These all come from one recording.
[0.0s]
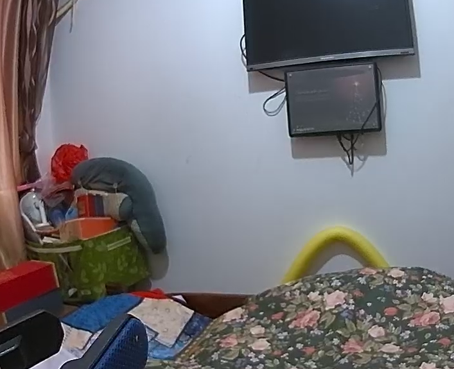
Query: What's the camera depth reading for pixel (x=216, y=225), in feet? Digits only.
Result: 6.3
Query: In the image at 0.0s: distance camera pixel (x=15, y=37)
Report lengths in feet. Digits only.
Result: 6.4
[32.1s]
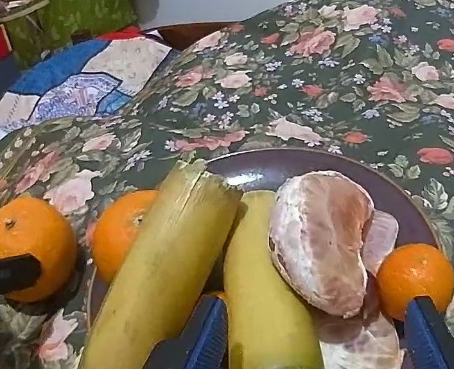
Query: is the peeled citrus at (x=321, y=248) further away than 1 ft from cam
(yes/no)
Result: No
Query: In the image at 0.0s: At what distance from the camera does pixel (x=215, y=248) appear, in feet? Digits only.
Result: 6.3
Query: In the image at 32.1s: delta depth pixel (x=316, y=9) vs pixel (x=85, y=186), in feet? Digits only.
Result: 0.8
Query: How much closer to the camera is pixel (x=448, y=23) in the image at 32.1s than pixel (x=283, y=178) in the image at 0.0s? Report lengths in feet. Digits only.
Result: 4.3
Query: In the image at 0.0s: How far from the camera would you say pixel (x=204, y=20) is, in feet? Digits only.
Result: 6.0
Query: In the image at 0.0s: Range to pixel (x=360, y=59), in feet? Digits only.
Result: 5.0
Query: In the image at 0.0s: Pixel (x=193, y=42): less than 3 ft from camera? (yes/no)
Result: No
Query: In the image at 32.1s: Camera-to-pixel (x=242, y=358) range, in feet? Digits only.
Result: 0.4
